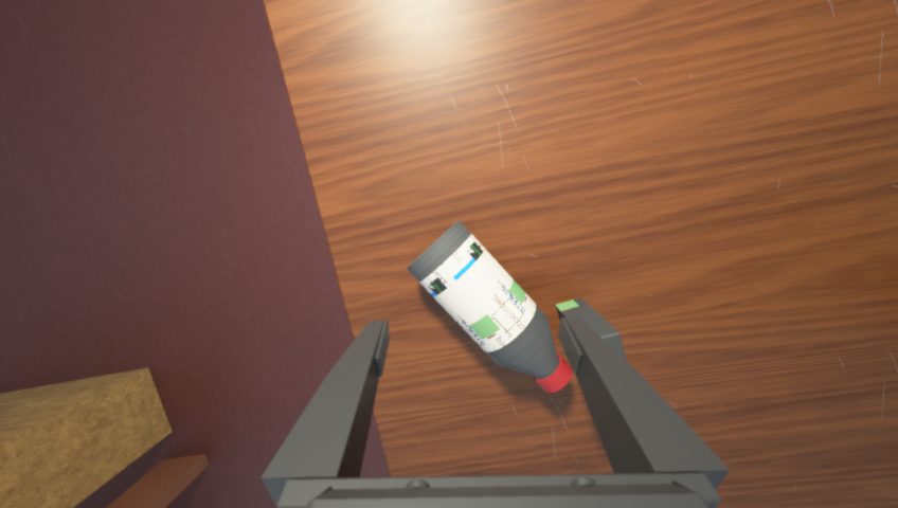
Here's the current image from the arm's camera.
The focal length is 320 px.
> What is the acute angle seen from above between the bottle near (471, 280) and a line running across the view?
47°.
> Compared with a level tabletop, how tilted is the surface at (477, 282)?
21°.
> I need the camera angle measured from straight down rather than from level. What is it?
10°.
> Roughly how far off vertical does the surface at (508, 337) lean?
89°.
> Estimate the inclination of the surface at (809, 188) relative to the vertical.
90°.
